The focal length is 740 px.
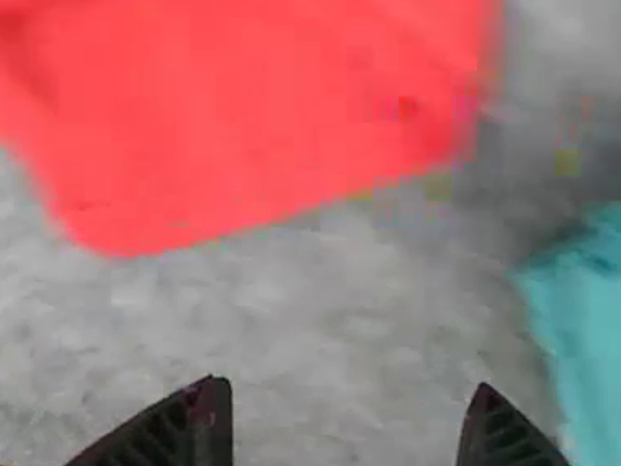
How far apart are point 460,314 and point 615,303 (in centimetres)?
4.8

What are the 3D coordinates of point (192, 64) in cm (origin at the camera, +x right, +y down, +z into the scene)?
(-2.9, -4.1, 18.2)

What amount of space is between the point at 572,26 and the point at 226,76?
0.280 ft

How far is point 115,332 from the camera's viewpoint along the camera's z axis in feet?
0.675

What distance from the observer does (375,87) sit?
188 mm

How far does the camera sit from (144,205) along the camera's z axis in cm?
19.2

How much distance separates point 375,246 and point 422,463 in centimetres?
7.3

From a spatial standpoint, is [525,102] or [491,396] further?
[525,102]

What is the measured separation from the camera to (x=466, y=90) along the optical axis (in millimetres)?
191

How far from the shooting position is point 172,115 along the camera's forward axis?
0.608 feet

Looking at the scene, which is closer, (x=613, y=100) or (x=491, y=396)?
(x=491, y=396)

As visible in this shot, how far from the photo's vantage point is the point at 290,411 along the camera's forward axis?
0.217 metres

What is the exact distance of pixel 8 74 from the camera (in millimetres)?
180

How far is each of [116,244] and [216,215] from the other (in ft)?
0.092

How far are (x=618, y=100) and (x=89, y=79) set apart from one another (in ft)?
0.435

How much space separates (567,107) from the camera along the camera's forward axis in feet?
0.642

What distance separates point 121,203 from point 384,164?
0.227ft

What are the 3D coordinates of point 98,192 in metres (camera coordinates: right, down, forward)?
(-0.055, -0.011, 0.190)

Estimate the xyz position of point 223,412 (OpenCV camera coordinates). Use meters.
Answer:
(-0.015, 0.031, 0.126)

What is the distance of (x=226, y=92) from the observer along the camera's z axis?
0.607ft

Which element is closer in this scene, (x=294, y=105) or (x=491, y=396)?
(x=491, y=396)
